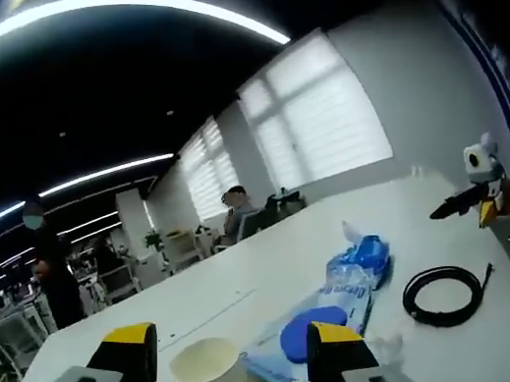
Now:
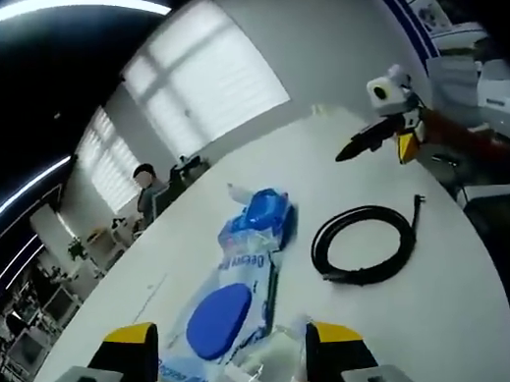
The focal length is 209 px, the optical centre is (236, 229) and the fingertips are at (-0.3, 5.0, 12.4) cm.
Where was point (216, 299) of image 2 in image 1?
[313, 315]
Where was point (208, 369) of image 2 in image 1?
[296, 370]
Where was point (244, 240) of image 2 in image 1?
[348, 272]
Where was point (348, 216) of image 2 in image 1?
[436, 272]
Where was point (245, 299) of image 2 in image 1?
[340, 320]
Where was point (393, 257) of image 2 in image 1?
[464, 309]
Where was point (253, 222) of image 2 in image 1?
[360, 259]
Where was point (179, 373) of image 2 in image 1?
[264, 368]
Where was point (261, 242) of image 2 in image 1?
[364, 277]
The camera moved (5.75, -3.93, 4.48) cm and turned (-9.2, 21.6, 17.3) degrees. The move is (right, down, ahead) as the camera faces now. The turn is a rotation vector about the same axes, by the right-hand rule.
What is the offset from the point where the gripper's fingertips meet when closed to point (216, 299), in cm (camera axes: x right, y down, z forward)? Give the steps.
Same point in image 1: (313, 315)
Lens distortion: too large to triangulate
Depth ~ 27.3 cm
Right of the camera ~ -2.7 cm
Down from the camera ~ 9.5 cm
Offset = (right, down, depth) - fingertips = (-2.7, 9.5, 27.3) - (-0.3, 5.0, 12.4) = (-2.4, 4.5, 14.9) cm
Would closing now pinch that exact spot? no
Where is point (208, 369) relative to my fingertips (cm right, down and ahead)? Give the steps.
Same point in image 1: (296, 370)
Lens distortion: too large to triangulate
Depth ~ 18.4 cm
Right of the camera ~ -3.0 cm
Down from the camera ~ 15.0 cm
Offset = (right, down, depth) - fingertips = (-3.0, 15.0, 18.4) - (-0.3, 5.0, 12.4) = (-2.7, 10.0, 6.0) cm
Would closing now pinch that exact spot? no
